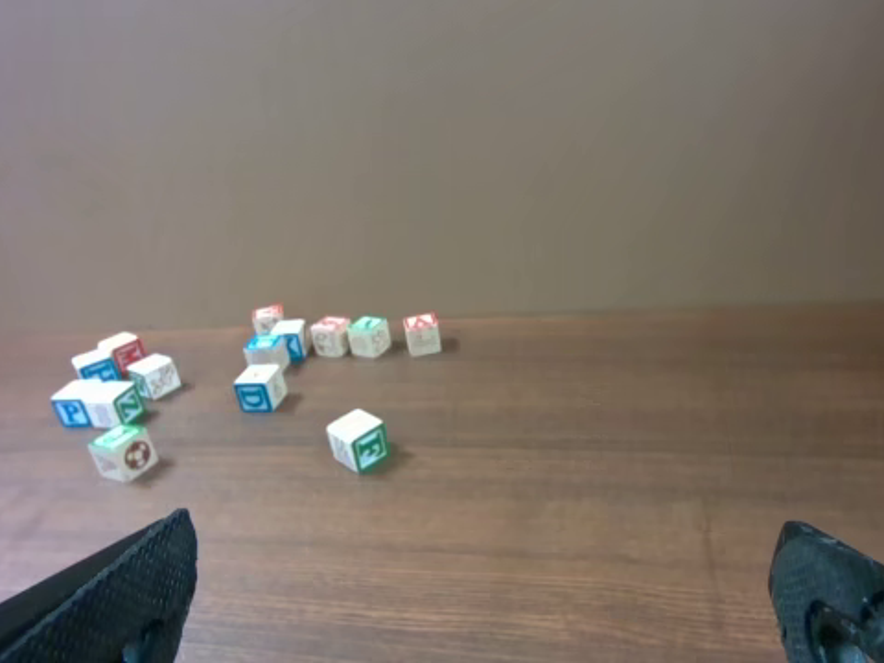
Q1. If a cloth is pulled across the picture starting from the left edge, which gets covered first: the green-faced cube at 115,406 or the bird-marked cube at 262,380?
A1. The green-faced cube.

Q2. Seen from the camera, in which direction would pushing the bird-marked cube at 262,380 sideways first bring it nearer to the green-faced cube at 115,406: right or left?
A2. Left.

